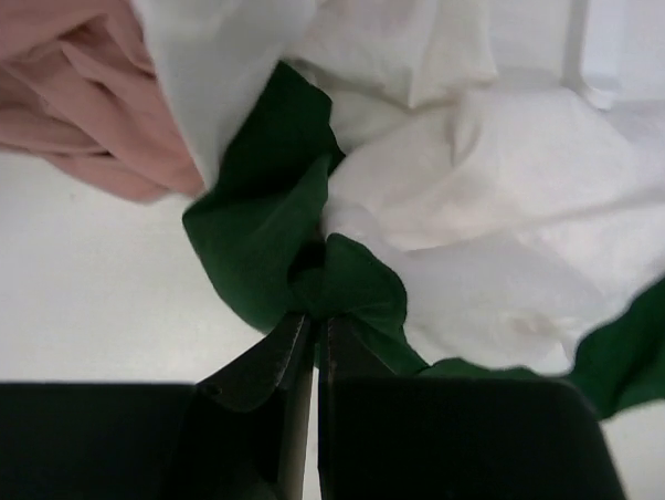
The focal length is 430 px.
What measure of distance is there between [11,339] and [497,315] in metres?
0.342

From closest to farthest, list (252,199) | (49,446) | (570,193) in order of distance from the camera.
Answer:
(49,446) < (252,199) < (570,193)

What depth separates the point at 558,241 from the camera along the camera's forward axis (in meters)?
0.282

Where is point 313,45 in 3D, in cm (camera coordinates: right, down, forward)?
(-1.2, -12.5, 26.7)

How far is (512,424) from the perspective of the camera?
3.1 cm

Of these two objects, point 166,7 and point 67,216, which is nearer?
point 166,7

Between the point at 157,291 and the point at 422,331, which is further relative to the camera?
the point at 157,291

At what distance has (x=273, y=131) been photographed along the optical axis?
24.4cm

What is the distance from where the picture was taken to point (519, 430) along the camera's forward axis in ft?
0.101

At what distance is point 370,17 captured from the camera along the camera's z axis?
274 millimetres

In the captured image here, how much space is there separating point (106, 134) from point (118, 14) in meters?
0.067

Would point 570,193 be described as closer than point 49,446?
No

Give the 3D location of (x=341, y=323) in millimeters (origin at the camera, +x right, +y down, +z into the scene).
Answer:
(3, 20, 119)

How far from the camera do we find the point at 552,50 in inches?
12.82

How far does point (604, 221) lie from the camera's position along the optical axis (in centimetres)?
28.4

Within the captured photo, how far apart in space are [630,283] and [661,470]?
21.6cm

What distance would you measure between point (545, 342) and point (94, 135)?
12.86 inches

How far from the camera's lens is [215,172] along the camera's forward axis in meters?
0.224

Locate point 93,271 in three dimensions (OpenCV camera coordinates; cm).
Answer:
(-17.1, 1.6, 30.7)

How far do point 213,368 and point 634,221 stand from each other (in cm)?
31.6

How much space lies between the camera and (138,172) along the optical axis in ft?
0.884

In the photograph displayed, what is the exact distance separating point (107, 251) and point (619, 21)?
41.9 cm

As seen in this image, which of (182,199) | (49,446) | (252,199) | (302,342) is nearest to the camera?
(49,446)
